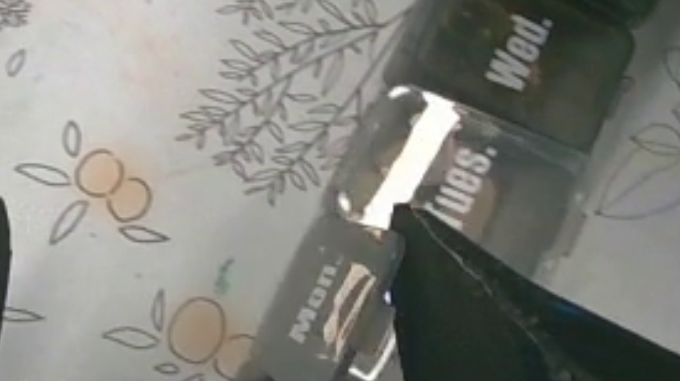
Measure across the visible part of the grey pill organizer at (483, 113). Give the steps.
Real span ≈ 4.1 cm
Endpoints: (385, 66), (588, 164)
Span in the image = √((588 − 385)² + (164 − 66)²) = 225 px
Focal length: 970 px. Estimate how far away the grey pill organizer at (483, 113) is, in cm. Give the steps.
Distance = focal length × real span ÷ span in the image = 970 × 4.1 ÷ 225 = 17.7 cm
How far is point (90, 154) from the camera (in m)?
0.20
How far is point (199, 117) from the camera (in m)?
0.20
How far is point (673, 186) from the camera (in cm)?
19.9
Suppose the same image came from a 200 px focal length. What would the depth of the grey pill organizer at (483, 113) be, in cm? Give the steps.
Distance = focal length × real span ÷ span in the image = 200 × 4.1 ÷ 225 = 3.6 cm
